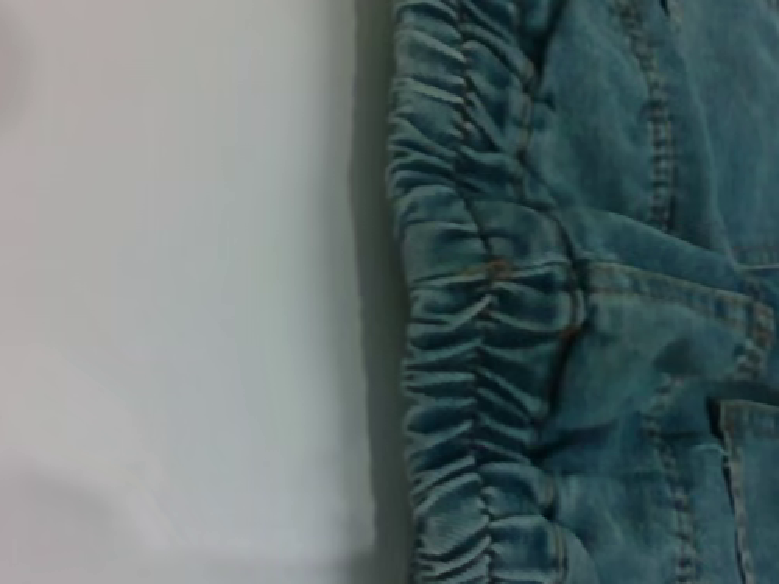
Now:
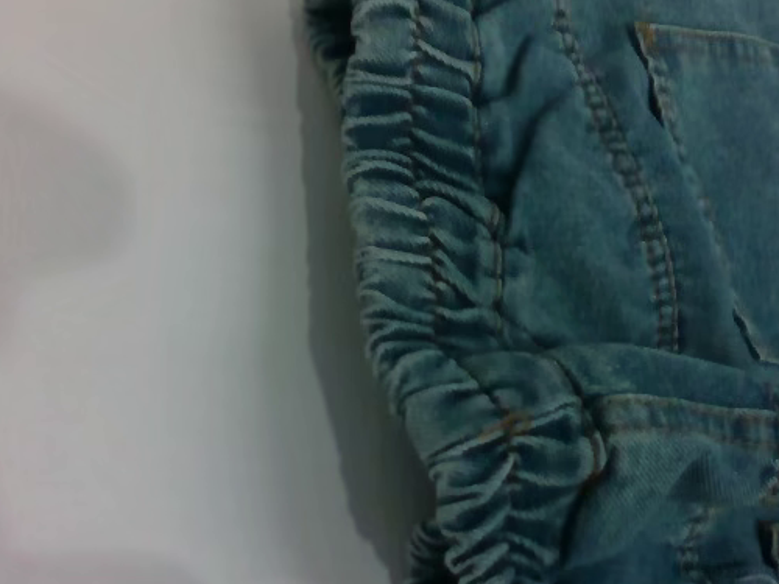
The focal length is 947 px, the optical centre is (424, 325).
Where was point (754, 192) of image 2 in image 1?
[740, 109]
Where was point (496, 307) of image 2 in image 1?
[519, 156]
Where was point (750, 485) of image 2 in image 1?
[724, 359]
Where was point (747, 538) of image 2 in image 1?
[698, 412]
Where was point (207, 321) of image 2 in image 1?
[259, 116]
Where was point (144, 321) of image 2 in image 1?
[203, 102]
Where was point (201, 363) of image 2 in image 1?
[251, 154]
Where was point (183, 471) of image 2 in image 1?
[228, 249]
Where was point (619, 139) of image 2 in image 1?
[636, 26]
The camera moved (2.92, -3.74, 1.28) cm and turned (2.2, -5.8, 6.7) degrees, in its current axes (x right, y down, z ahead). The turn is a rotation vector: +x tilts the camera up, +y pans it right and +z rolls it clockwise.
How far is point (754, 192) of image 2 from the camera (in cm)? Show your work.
Same point in image 1: (740, 109)
Lens distortion: small
Corrected for the turn = (740, 109) rotated by (-2.2, 5.8, -6.7) degrees = (820, 97)
Disparity in y = 97 - 192 = -95 px
Pixels from centre = 97 - 325 = -228 px
Depth = (focal length * move down - pixels from centre * move ahead) / disparity = (947 * (-3.74) - (-228) * 1.28) / (-95) = (-3541.78 - (-291.84)) / (-95) = -3249.94 / (-95) = 34.2 cm
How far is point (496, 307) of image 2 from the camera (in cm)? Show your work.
Same point in image 1: (519, 156)
Lens distortion: small
Corrected for the turn = (519, 156) rotated by (-2.2, 5.8, -6.7) degrees = (597, 175)
Disparity in y = 175 - 307 = -132 px
Pixels from centre = 175 - 325 = -150 px
Depth = (focal length * move down - pixels from centre * move ahead) / disparity = (947 * (-3.74) - (-150) * 1.28) / (-132) = (-3541.78 - (-192)) / (-132) = -3349.78 / (-132) = 25.4 cm
